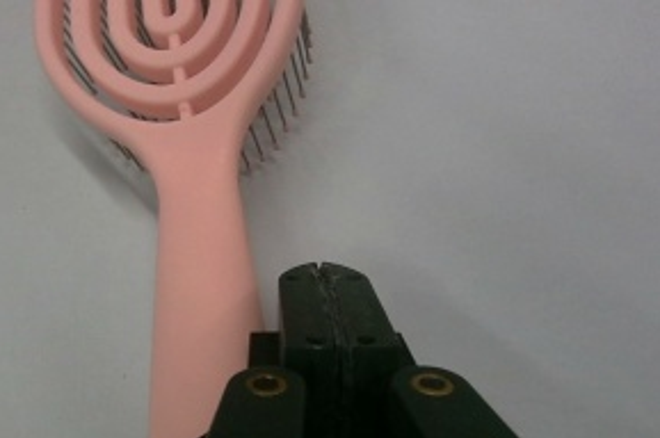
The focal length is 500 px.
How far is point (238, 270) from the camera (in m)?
0.09
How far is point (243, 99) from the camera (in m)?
0.10
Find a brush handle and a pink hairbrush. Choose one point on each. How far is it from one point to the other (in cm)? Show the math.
Brush handle: pixel (206, 293), depth ~ 8.6 cm
Pink hairbrush: pixel (165, 67), depth ~ 10.3 cm
Gap in the image plane ~ 4.8 cm
Depth gap = 10.3 - 8.6 = 1.7 cm
Distance = sqrt(gap in the image plane**2 + depth gap**2) = sqrt(4.8**2 + 1.7**2) = 5.1 cm
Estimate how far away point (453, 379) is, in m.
0.07
